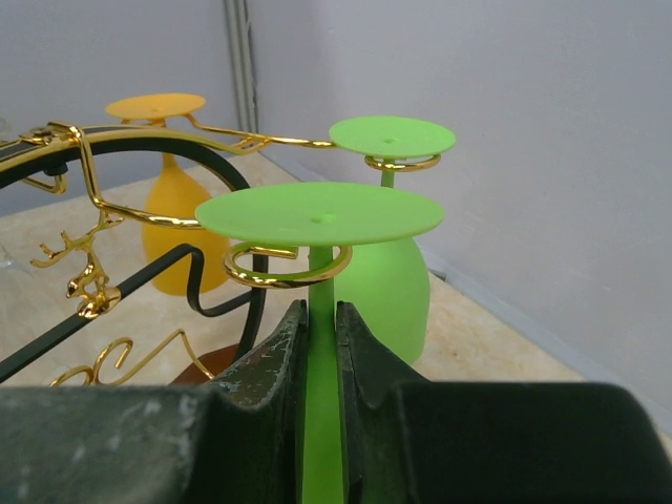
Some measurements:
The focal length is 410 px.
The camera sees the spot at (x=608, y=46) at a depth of 33.4 centimetres.
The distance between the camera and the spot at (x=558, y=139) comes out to 39.4 centimetres.
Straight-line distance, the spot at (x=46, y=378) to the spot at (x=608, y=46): 59.9 centimetres.
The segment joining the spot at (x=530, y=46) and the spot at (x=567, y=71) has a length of 4.4 centimetres.
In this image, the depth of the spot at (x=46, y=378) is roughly 41.0 centimetres.
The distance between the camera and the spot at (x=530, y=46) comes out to 38.4 centimetres.
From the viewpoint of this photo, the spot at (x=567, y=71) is 36.5 centimetres away.
